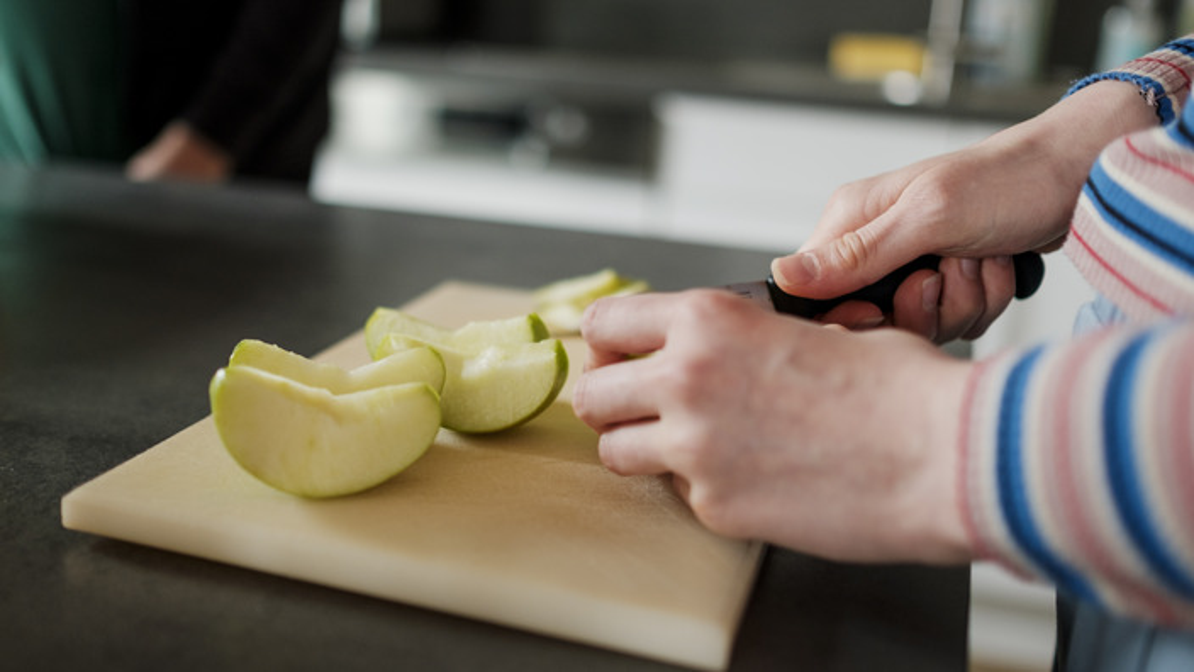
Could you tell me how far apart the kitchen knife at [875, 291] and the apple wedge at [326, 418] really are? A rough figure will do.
22 cm
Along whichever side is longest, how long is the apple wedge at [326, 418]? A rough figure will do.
7 cm
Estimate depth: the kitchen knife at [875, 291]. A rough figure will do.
64 cm
